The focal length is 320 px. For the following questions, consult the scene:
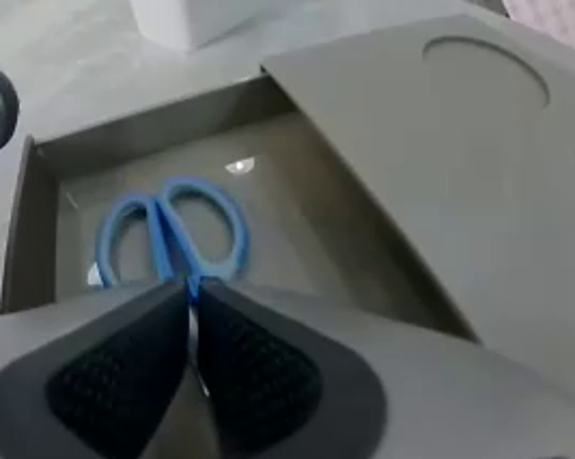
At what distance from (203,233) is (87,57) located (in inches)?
9.51

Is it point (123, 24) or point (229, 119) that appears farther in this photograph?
point (123, 24)

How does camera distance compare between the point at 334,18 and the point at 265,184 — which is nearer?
the point at 265,184

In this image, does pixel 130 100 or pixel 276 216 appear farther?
pixel 130 100

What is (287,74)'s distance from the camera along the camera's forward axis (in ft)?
0.515

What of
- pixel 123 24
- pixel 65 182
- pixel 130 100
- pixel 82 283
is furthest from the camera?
pixel 123 24

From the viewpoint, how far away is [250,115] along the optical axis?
19.5 centimetres

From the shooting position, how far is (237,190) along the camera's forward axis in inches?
7.11

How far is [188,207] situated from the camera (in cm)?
17.2

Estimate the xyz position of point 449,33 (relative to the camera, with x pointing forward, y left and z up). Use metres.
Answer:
(0.192, -0.119, 0.123)

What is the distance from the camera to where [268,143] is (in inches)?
7.80

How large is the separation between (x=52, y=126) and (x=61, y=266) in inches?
4.99

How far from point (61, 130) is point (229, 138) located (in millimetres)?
133

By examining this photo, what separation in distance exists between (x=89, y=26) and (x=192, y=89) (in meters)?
0.209

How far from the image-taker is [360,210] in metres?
0.180

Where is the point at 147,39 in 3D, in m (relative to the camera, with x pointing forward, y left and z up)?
(0.265, 0.138, 0.188)

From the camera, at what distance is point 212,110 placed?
17.9 centimetres

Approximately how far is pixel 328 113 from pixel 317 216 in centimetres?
5.6

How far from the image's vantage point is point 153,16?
233 millimetres

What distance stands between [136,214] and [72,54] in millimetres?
231

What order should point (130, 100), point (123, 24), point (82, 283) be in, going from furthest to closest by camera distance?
1. point (123, 24)
2. point (130, 100)
3. point (82, 283)

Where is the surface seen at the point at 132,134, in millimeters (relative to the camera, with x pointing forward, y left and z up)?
(166, 89, 52)

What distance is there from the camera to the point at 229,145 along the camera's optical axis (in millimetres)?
194
